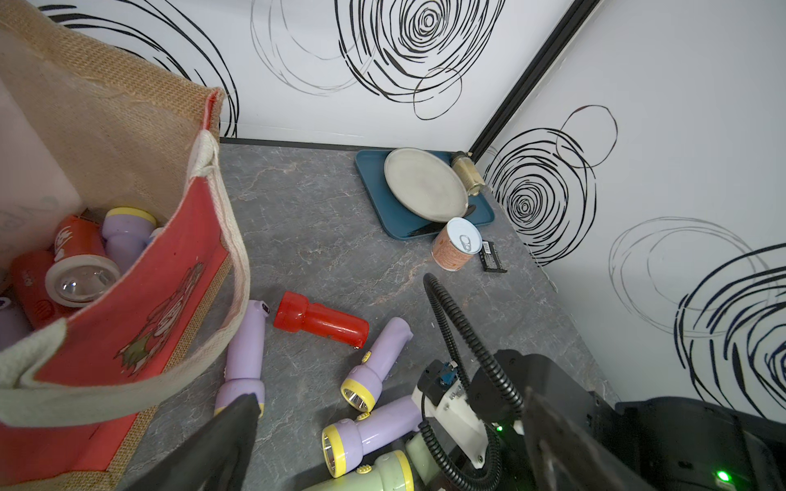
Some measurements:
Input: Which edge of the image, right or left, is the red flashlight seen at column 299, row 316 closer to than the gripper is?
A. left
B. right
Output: A
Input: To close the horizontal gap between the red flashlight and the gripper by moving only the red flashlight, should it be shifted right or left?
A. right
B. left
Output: A
